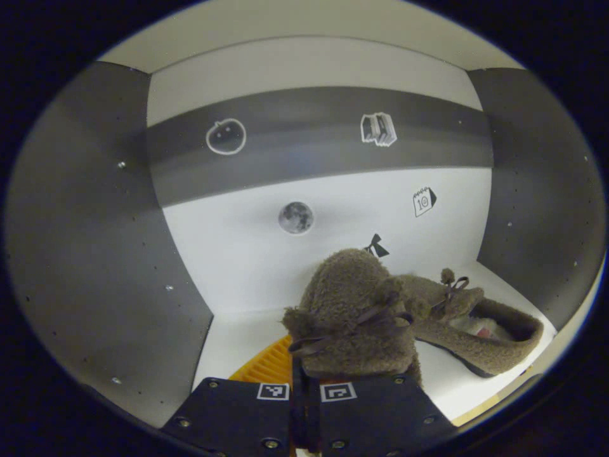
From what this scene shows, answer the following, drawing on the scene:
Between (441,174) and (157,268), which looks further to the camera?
(441,174)

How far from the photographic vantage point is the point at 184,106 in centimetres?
17.4

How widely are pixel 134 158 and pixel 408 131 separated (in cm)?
33.3

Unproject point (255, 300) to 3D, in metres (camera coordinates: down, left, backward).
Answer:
(0.124, 0.074, -0.283)

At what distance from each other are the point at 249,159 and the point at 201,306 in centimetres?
23.4

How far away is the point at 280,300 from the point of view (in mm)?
291

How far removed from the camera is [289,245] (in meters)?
0.264

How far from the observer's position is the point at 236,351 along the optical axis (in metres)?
0.196

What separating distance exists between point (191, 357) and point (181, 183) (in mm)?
238

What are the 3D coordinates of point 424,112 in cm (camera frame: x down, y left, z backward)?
(-18.9, -17.2, -20.5)

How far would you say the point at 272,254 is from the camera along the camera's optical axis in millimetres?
267

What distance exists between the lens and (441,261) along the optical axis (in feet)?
0.997

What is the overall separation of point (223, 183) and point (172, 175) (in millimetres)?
71

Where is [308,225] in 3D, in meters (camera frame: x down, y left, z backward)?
(-0.005, -0.005, -0.255)

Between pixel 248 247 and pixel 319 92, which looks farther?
pixel 248 247

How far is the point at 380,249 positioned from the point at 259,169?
0.676 ft

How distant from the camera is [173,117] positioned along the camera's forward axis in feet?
0.573

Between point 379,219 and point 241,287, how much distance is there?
0.738 ft

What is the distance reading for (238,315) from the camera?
266mm

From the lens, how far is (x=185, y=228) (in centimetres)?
23.4
